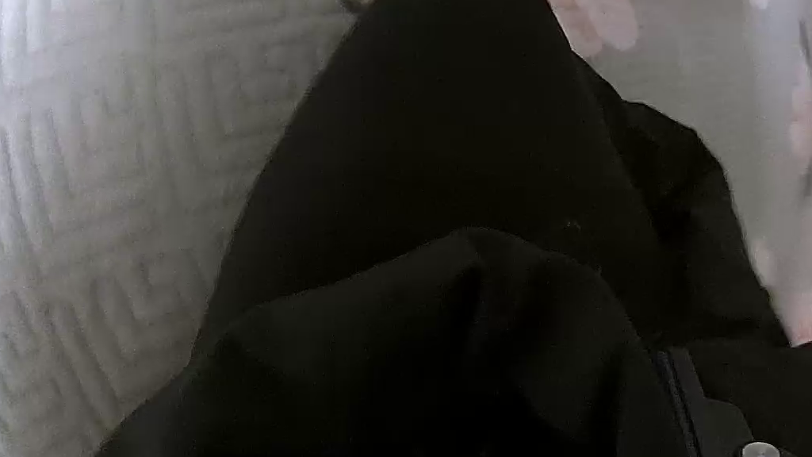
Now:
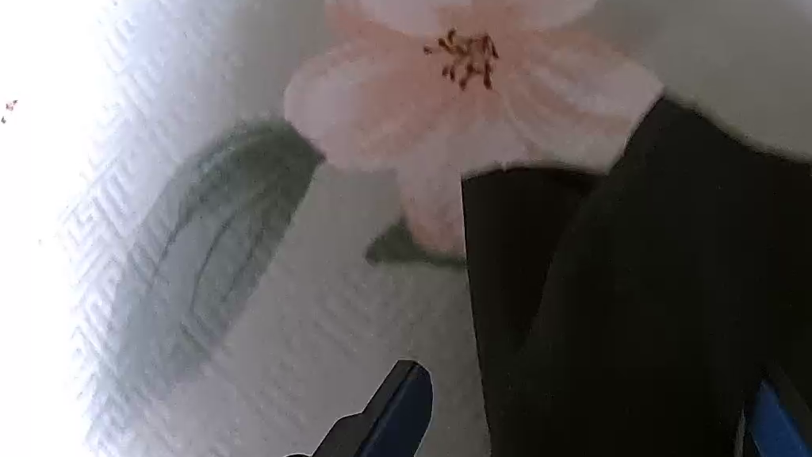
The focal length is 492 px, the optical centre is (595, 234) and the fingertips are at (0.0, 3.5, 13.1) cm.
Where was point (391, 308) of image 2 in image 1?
out of view
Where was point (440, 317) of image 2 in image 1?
[280, 40]
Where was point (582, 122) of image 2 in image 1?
out of view
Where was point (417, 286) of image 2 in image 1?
out of view
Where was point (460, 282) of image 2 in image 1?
[334, 22]
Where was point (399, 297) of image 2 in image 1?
out of view
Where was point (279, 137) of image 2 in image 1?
out of view
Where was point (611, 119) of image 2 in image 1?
[584, 18]
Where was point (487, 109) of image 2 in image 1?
out of view
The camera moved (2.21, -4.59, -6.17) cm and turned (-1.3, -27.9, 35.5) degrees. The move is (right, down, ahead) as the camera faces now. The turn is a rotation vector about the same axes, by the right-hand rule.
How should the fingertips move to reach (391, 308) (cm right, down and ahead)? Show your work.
Same point in image 1: out of view, so can't triangulate
Depth ≈ 18.6 cm
Right of the camera ≈ -8.3 cm
Down from the camera ≈ 3.0 cm
From the fingertips = (right, down, depth) - fingertips = (-8.3, 3.0, 18.6) - (0.0, 3.5, 13.1) = (-8.3, -0.5, 5.5) cm
Is that point where the fingertips would close? no
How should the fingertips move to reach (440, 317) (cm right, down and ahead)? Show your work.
Same point in image 1: (280, 40)
Lens distortion: large, but it has little effect on this depth
With the camera's turn undone = (280, 40) rotated by (1.3, 27.9, -35.5) degrees = (497, 181)
Shift in y = 181 - 317 = -136 px
Pixels from centre = 181 - 234 = -53 px
Depth = (focal length * move down - pixels from centre * move ahead) / shift = (492 * (-4.59) - (-53) * (-6.17)) / (-136) = (-2258.28 - 327.01) / (-136) = -2585.29 / (-136) = 19.0 cm
Right of the camera ≈ -6.3 cm
Down from the camera ≈ 3.4 cm
From the fingertips = (right, down, depth) - fingertips = (-6.3, 3.4, 19.0) - (0.0, 3.5, 13.1) = (-6.3, -0.1, 5.9) cm
Is that point where the fingertips would close? no
